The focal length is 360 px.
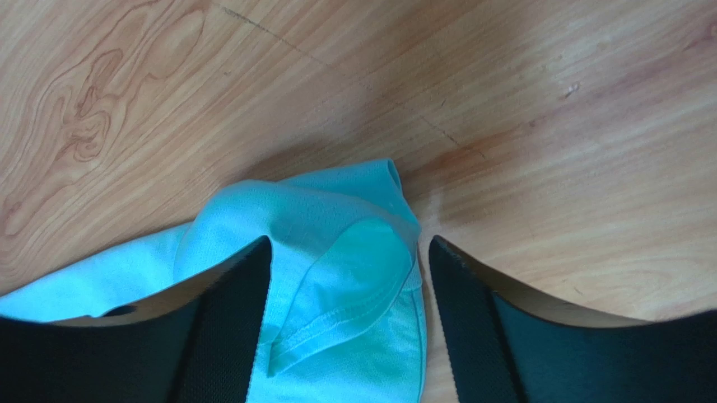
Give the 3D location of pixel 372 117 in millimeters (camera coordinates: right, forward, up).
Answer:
(8, 148, 34)

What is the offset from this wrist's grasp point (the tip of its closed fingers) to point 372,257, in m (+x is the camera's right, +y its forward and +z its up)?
(0.009, 0.005, -0.007)

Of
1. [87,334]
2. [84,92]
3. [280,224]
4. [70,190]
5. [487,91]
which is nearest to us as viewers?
[87,334]

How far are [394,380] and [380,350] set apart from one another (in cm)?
2.1

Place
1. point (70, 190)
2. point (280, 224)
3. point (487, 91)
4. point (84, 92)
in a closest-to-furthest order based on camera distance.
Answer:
point (487, 91)
point (280, 224)
point (84, 92)
point (70, 190)

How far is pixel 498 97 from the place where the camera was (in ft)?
0.429

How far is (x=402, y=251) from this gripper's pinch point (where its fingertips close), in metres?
0.022

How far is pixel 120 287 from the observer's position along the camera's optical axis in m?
0.235

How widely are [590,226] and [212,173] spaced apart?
6.83 inches

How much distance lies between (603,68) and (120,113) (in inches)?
8.48

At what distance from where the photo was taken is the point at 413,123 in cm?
14.4

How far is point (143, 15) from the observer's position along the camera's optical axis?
0.520 feet

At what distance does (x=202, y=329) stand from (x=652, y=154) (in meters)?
0.153

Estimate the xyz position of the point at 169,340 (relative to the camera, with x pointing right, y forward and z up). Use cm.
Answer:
(-3.6, 7.1, -2.8)

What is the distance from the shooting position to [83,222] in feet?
0.772

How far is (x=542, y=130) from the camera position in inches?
5.16

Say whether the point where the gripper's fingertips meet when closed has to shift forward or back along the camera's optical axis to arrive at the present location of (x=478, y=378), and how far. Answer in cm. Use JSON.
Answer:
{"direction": "back", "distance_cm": 5.3}

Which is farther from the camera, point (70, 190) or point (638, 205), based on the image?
point (70, 190)

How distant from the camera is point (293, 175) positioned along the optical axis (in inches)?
6.74

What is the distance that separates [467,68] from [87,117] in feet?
0.645

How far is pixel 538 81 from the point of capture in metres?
0.125

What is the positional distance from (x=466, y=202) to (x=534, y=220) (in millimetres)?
28

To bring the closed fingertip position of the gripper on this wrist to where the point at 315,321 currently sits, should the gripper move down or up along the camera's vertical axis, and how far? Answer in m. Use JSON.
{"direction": "down", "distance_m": 0.039}

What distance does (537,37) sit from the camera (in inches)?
4.71

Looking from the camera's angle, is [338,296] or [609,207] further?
[338,296]

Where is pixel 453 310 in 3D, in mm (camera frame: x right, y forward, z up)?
(33, 120, -37)

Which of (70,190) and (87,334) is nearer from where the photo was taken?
(87,334)
